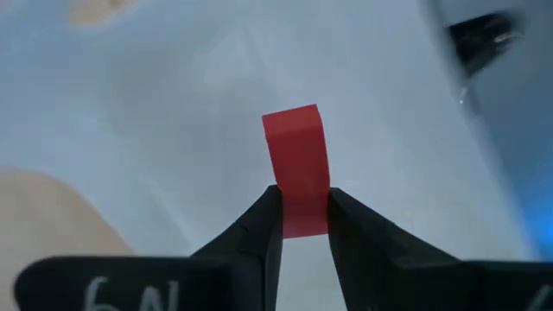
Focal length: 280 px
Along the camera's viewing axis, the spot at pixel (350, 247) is eight centimetres out.
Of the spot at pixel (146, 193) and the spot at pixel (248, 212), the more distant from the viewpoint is the spot at pixel (146, 193).
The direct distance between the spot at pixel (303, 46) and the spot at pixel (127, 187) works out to thirteen centimetres.
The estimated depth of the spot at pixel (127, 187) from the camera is sixteen centimetres.
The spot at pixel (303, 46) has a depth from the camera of fifteen centimetres.
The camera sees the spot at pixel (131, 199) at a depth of sixteen centimetres.
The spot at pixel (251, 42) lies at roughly fifteen centimetres from the camera.
